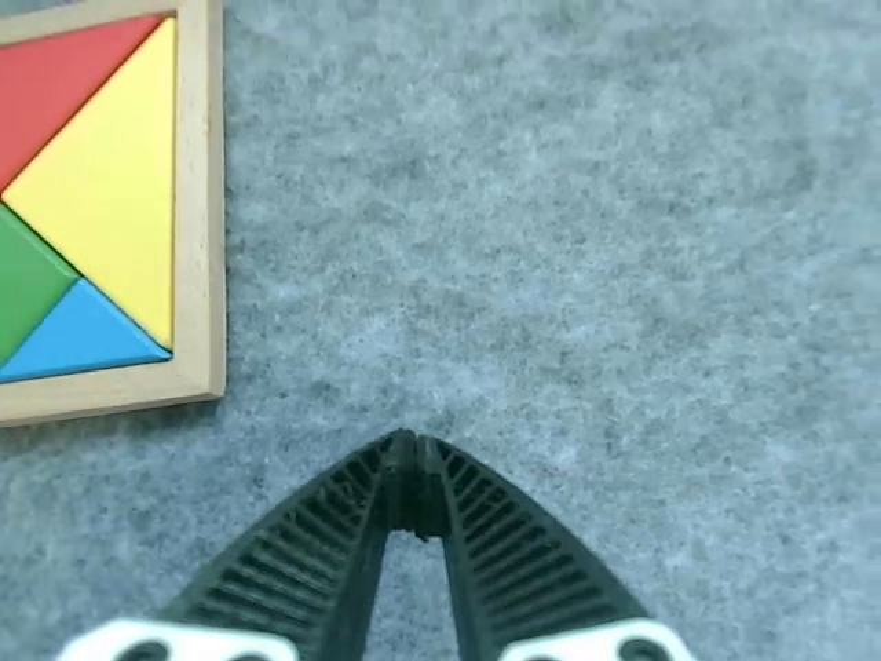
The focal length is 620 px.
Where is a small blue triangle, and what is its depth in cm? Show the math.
Location: (87, 336)
Opposite edges: (74, 285), (85, 371)
Size in pixels = √((85 - 74)² + (371 - 285)²) = 87 px
Real size ≈ 2.2 cm
Depth = focal length · real size / size in pixels = 620 · 2.2 / 87 = 15.7 cm
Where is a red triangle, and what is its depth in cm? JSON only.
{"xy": [50, 75], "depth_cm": 17.3}
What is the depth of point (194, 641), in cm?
7.4
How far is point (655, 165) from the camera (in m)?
0.152
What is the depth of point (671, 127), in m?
0.154
